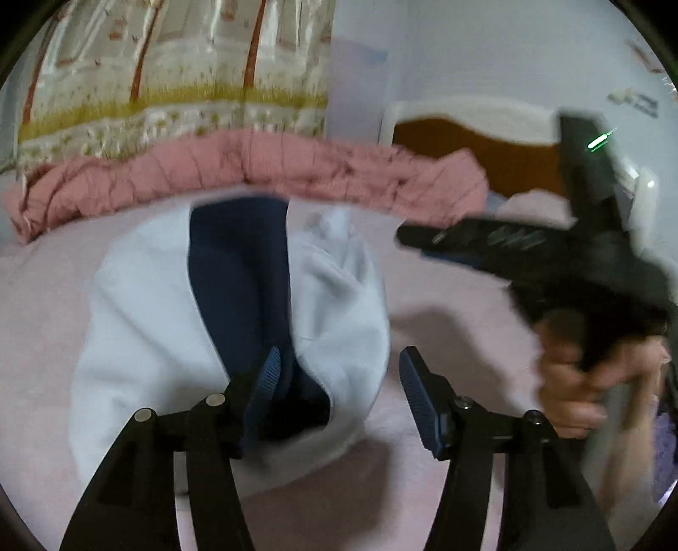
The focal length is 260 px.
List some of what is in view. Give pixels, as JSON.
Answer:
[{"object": "pink bed sheet", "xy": [38, 297]}, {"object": "navy band", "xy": [240, 282]}]

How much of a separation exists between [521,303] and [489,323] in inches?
3.74

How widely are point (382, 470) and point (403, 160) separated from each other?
878 millimetres

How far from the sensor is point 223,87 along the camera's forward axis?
0.731 m

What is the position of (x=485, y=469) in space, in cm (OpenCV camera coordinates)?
(3.6, 4.5, 4.3)

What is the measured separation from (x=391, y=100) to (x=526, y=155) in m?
0.876

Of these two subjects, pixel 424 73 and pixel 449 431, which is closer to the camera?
pixel 449 431

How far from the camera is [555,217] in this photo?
494 millimetres

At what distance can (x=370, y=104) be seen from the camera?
3.992 feet

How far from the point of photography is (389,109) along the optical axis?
49.03 inches

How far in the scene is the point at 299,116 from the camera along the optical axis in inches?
39.91

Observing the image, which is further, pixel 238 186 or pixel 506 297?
pixel 238 186

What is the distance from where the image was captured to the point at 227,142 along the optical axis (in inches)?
29.17

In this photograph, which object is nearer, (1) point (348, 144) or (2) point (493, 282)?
(2) point (493, 282)

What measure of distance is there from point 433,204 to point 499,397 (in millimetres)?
572

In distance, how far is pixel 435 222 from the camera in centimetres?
63.7

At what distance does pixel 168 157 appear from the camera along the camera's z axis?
61.7cm

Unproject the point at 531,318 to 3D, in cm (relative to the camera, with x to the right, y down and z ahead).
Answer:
(28.9, 5.3, 30.7)
